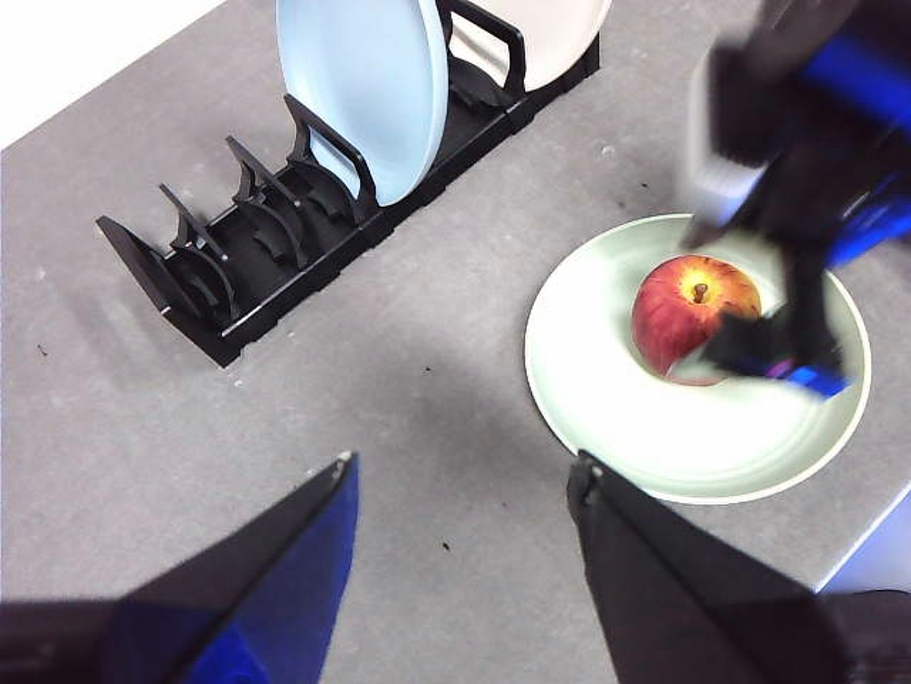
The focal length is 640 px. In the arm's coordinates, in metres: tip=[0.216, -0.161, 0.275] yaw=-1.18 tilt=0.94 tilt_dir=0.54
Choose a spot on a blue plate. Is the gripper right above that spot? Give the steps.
Blue plate: pixel (362, 91)
Going straight down, the gripper lands at: (567, 651)
Gap right in the picture ≈ -0.117 m
Gap up in the picture ≈ 0.389 m
Picture right, in the arm's axes = (cos(yaw), sin(yaw)) = (cos(-1.18), sin(-1.18)) = (0.381, -0.925)
Picture up, in the arm's axes = (-sin(yaw), cos(yaw)) = (0.925, 0.381)
Move = gap right × picture right + gap up × picture up = -0.117 × (0.381, -0.925) + 0.389 × (0.925, 0.381) = (0.315, 0.256) m
New position = tip + move = (0.216, -0.161) + (0.315, 0.256) = (0.531, 0.095) m
Length of the move = √(0.315² + 0.256²) = 0.406 m
Lined up (within 0.02 m)? 0.406 ≥ 0.02, so no
